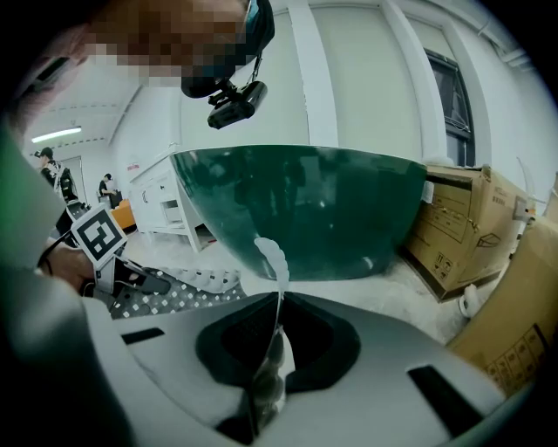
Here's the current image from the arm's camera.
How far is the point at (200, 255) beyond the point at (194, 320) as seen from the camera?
Approximately 26.5 in.
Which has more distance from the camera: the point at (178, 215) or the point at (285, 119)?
the point at (178, 215)
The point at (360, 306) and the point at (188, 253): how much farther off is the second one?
Around 16.3 in, I think.
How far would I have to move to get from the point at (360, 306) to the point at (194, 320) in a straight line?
The distance is about 18.4 in.
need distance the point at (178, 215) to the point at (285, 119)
Looks like 39.9 in.
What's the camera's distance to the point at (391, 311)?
About 11.7 in.
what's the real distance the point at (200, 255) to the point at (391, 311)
~37.4 in
